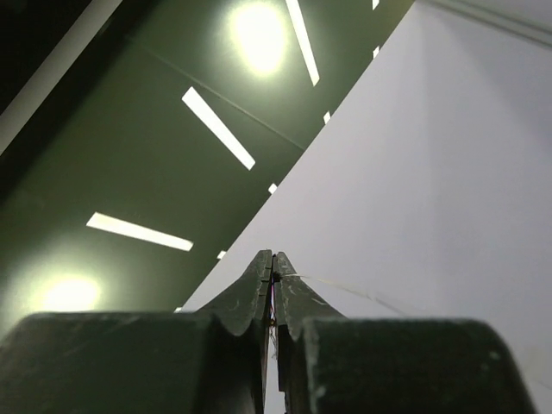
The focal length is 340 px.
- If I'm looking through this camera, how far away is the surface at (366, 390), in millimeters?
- 30 mm
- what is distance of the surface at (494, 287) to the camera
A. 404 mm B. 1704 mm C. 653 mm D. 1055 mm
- C
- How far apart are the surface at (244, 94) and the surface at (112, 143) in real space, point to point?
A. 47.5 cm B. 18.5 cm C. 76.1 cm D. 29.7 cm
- A
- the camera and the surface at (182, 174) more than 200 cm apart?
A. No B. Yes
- A
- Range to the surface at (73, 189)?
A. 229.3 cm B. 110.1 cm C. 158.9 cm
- B
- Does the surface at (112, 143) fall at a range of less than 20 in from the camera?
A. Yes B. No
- B
